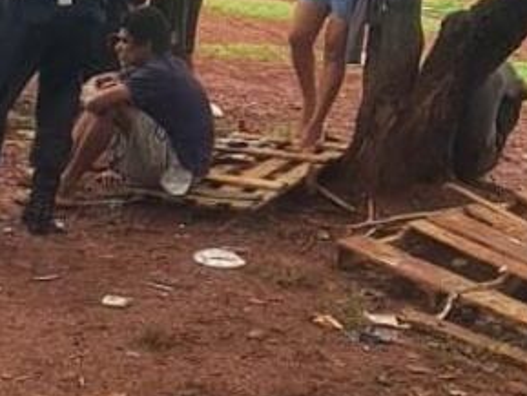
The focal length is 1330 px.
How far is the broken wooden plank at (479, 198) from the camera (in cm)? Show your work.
Endpoints: (444, 185), (508, 211)
Physical size ≈ 33.0 cm
Apparent size = √((508 − 444)² + (211 − 185)²) = 69 px
Depth = focal length × physical size / apparent size = 1330 × 33.0 / 69 = 636.1 cm
